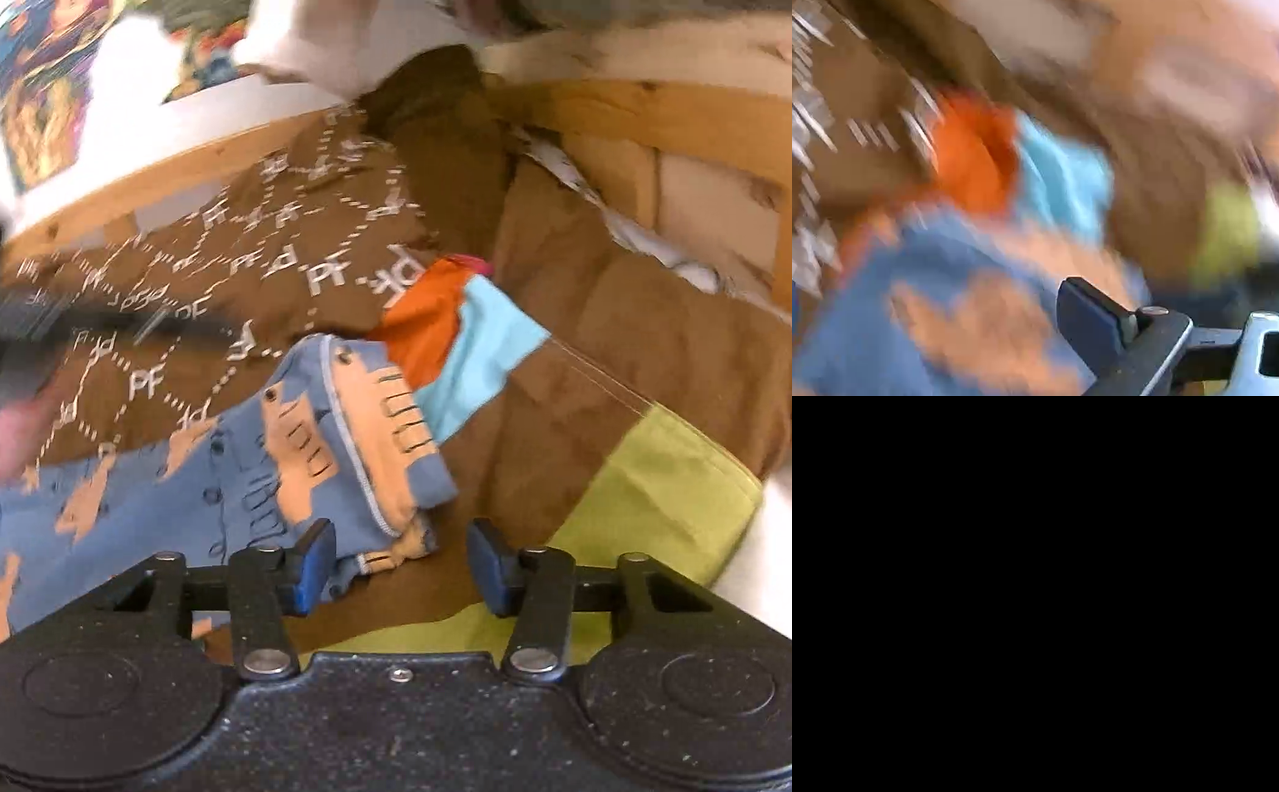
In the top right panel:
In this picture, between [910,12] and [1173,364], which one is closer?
[1173,364]

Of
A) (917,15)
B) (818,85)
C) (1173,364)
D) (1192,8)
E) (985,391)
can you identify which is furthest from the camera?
(1192,8)

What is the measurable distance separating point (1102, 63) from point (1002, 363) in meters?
0.358

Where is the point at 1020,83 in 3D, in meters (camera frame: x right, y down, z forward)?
(-0.009, -0.080, 0.354)

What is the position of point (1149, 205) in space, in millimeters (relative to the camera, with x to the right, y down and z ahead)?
(72, 5, 317)

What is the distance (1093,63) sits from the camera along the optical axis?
0.500 meters

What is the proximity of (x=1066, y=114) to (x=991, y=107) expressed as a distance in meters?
0.060

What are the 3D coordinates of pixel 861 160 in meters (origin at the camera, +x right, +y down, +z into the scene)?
(-0.086, -0.019, 0.242)

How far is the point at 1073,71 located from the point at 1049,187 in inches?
9.38

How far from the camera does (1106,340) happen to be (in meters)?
0.114

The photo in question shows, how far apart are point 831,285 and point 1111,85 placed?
14.37 inches

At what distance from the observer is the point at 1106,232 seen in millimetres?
307

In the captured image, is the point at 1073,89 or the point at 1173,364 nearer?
the point at 1173,364

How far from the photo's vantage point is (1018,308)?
0.230 m

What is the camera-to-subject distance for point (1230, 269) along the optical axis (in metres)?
0.323

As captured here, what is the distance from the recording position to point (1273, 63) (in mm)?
461

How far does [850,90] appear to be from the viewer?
0.827 feet

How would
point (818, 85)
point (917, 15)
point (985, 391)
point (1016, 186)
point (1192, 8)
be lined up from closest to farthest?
point (985, 391), point (818, 85), point (1016, 186), point (917, 15), point (1192, 8)

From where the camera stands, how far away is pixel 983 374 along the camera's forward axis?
209 mm

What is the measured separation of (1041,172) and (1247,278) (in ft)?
0.500

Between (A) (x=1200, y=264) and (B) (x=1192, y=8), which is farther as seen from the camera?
(B) (x=1192, y=8)

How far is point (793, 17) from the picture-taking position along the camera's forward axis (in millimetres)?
254

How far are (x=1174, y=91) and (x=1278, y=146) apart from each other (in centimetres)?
12.9
